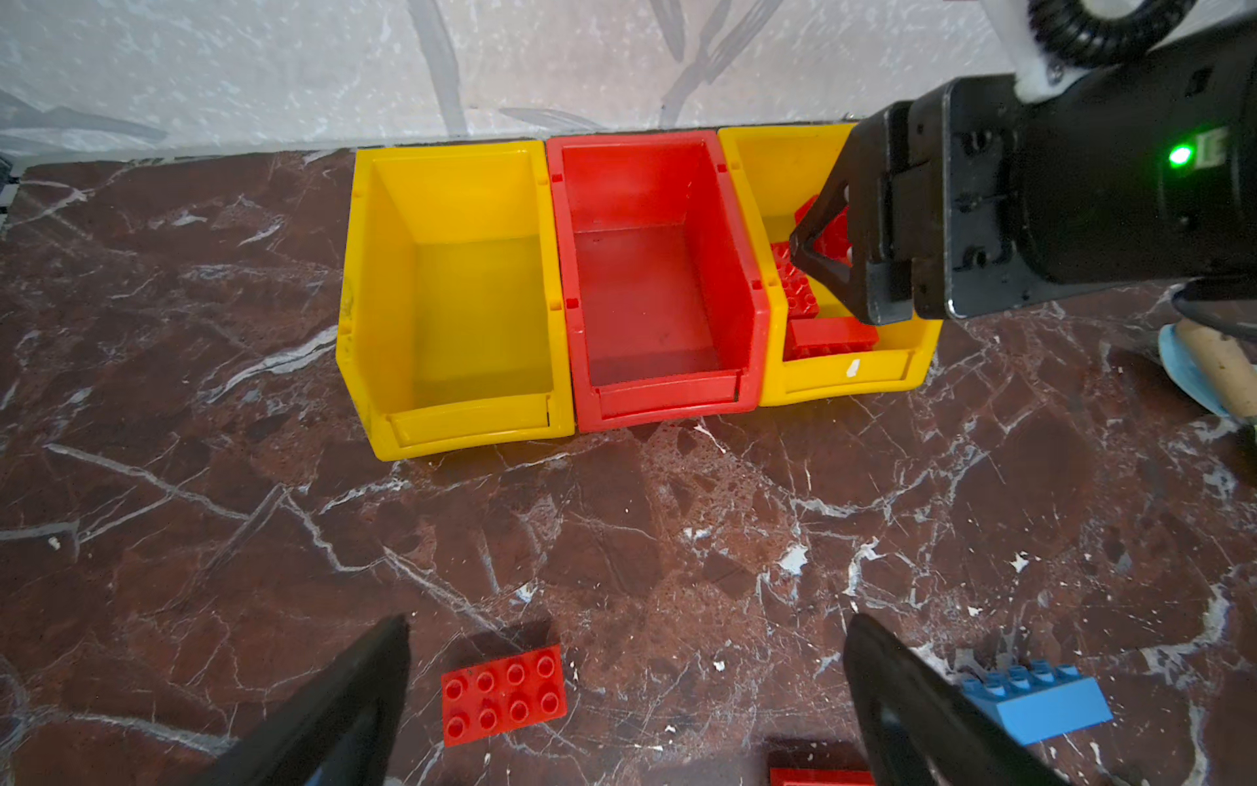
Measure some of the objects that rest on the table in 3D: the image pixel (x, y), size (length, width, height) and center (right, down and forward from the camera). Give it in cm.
yellow plastic bin: [452, 330], [17.6, 12.0, 7.9], [-10.5, -5.4, 29.2] cm
red plastic bin: [667, 304], [17.7, 11.9, 8.0], [1.4, -6.8, 30.7] cm

